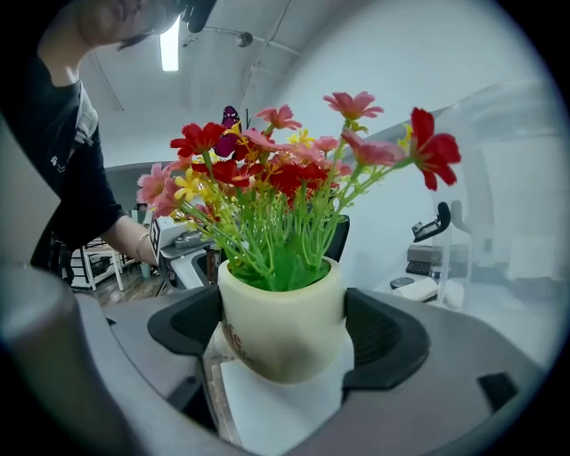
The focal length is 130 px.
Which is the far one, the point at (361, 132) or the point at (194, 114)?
The point at (194, 114).
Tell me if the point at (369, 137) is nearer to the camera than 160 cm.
Yes.
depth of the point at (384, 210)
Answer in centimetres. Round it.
75 cm.
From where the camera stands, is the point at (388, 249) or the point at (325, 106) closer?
The point at (388, 249).
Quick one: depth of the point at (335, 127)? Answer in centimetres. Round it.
86 cm.
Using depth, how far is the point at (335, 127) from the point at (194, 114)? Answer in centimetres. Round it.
266 cm.
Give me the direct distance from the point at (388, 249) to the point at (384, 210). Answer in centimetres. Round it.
26 cm.
